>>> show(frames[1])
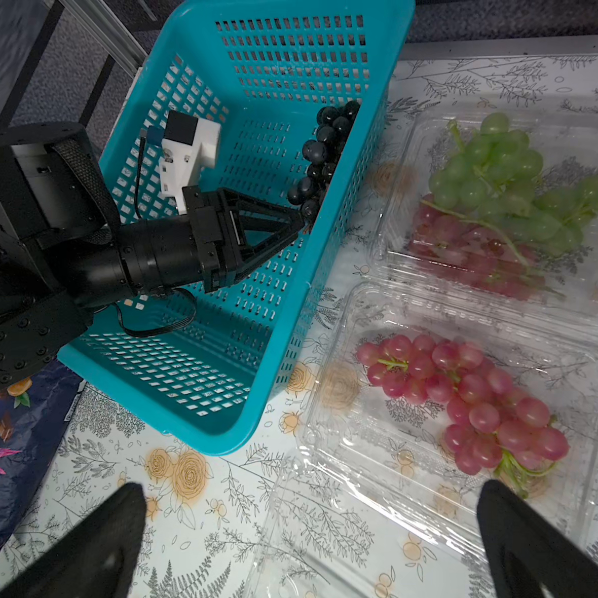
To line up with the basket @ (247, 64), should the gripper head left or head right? left
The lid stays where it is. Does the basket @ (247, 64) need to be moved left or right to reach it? right
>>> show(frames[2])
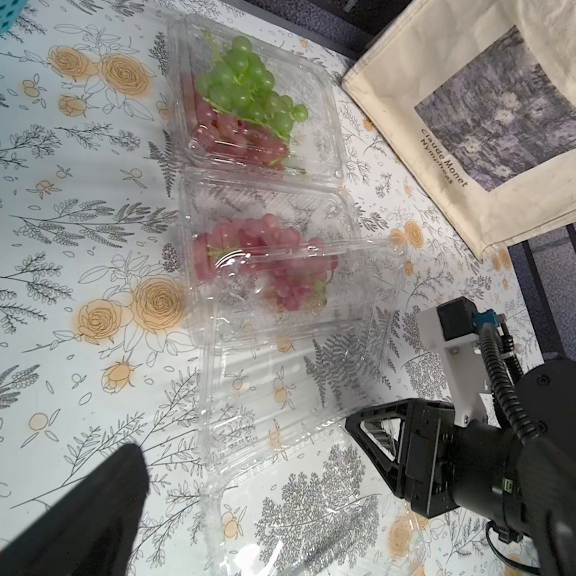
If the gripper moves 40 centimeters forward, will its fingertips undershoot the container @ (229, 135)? No.
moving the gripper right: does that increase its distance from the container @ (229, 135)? Yes.
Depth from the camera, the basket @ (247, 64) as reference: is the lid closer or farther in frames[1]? closer
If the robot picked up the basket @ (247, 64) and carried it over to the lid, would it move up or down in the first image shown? down
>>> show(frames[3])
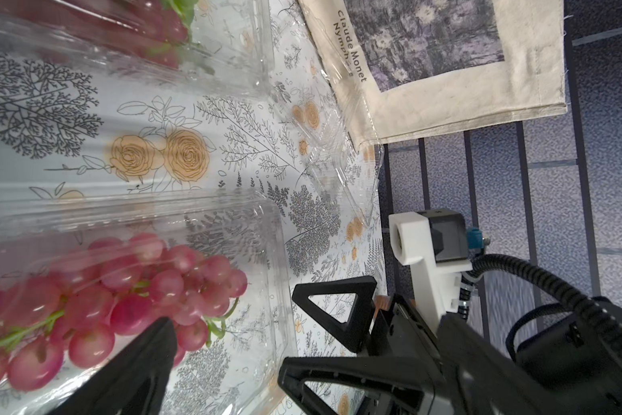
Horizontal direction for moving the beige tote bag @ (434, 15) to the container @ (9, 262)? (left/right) left
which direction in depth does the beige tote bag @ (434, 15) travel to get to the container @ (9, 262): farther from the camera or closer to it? closer
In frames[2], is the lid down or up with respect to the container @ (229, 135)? down
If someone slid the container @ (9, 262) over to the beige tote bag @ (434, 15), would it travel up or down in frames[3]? up
